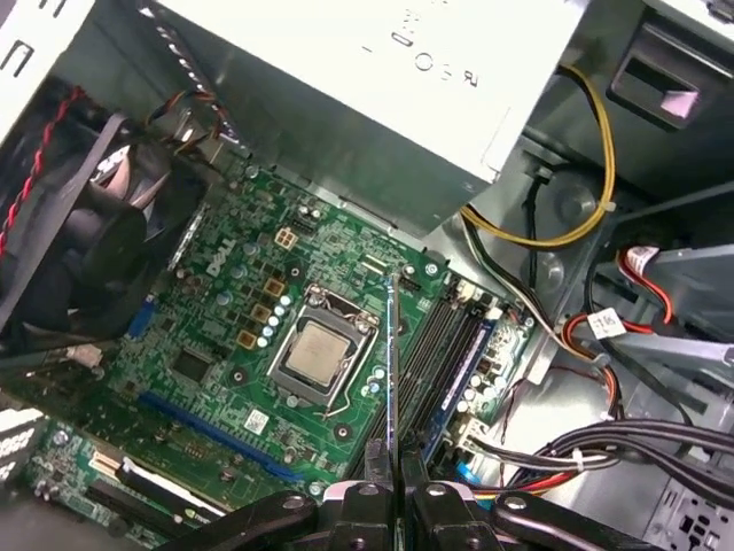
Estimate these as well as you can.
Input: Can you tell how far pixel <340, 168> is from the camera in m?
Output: 0.236
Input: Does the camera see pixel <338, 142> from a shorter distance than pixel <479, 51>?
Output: no
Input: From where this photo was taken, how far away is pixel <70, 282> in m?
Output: 0.183
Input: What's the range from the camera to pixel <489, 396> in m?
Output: 0.286
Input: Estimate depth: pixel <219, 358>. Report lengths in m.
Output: 0.286
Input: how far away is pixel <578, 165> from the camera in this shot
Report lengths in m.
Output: 0.310
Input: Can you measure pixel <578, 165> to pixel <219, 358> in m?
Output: 0.271
